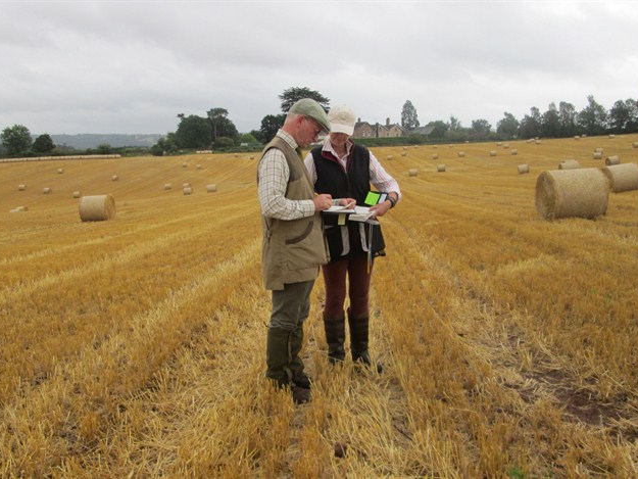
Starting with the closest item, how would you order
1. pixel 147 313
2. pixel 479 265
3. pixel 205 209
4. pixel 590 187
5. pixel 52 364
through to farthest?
pixel 52 364 < pixel 147 313 < pixel 479 265 < pixel 590 187 < pixel 205 209

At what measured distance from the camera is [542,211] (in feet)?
40.3

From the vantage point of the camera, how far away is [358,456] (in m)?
2.99

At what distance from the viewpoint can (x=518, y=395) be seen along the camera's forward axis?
11.9 feet

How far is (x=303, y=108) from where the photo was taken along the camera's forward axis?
346cm

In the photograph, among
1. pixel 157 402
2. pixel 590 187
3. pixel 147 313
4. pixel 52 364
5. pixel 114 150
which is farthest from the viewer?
pixel 114 150

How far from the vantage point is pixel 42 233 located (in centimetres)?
1555

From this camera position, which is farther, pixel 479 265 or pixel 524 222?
pixel 524 222

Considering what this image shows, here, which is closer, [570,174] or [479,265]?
[479,265]

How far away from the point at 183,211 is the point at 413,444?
64.4 ft

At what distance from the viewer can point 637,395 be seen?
349 cm

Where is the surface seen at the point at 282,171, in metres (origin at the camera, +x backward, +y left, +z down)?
(-3.37, 0.29, -0.53)

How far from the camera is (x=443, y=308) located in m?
5.74

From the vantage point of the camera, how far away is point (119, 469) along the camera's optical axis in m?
2.85

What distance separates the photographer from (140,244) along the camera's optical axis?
1191 cm

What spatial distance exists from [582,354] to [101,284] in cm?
724

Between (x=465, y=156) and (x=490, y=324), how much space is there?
44609 mm

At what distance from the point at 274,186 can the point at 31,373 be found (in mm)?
3158

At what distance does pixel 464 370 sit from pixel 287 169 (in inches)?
96.6

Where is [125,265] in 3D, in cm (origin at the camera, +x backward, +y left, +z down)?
(-931, 421, 55)

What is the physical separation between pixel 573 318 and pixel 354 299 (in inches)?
106

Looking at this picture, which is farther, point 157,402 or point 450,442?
point 157,402

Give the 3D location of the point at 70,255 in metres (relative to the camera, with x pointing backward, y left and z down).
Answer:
(-10.42, 6.04, 0.40)
